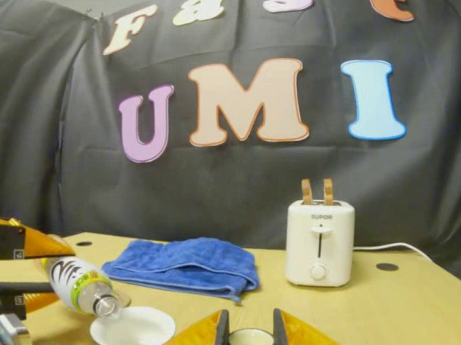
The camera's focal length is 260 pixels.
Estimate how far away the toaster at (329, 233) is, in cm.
47.8
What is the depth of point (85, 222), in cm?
93.7
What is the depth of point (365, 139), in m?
0.66
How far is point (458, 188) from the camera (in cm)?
54.3
